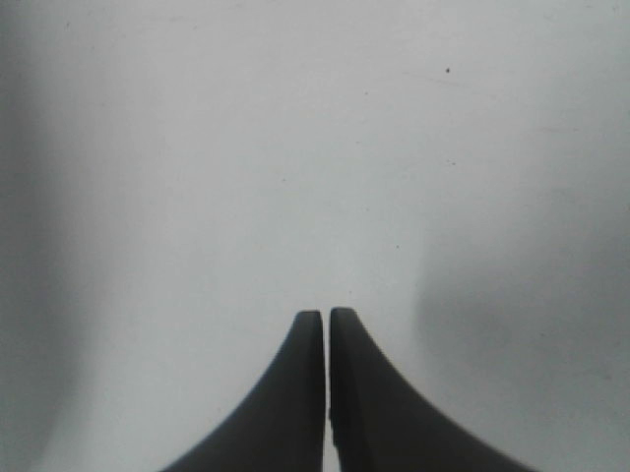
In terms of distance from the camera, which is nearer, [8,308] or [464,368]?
[464,368]

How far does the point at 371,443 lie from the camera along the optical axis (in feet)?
0.219

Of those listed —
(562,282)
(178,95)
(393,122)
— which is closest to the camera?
(562,282)

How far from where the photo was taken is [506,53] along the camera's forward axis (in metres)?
0.187

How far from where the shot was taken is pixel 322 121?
20.6 cm

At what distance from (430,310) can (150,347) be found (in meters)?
0.124

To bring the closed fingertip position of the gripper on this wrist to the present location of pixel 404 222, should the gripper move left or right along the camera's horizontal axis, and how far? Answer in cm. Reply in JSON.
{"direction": "right", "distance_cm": 3.4}

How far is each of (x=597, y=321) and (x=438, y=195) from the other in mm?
68

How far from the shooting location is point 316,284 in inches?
7.78

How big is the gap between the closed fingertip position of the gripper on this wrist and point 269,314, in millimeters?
85

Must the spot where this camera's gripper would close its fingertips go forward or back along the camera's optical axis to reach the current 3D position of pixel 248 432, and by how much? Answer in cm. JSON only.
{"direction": "back", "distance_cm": 5.2}

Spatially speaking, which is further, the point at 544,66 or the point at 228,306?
the point at 228,306

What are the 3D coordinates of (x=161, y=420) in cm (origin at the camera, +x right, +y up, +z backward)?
(-6.6, -8.7, -21.3)

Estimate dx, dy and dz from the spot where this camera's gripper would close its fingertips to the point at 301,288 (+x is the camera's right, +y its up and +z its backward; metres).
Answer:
(-0.006, 0.003, -0.079)

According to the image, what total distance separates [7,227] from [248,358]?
5.94 inches

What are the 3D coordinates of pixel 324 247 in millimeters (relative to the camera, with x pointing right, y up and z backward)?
(4, -12, -199)

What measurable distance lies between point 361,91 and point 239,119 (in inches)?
2.18

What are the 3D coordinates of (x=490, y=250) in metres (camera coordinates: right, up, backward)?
(0.064, -0.012, -0.180)

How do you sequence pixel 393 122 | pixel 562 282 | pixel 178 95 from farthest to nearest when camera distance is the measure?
pixel 178 95, pixel 393 122, pixel 562 282

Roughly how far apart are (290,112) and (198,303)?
0.092 meters

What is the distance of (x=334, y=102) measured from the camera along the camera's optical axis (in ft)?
0.673

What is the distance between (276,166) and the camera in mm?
210

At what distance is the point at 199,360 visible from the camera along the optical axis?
0.691 ft

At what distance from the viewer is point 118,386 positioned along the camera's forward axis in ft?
0.729

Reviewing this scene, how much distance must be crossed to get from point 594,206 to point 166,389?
0.184m

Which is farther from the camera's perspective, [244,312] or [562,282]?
[244,312]

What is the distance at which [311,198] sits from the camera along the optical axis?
0.666ft
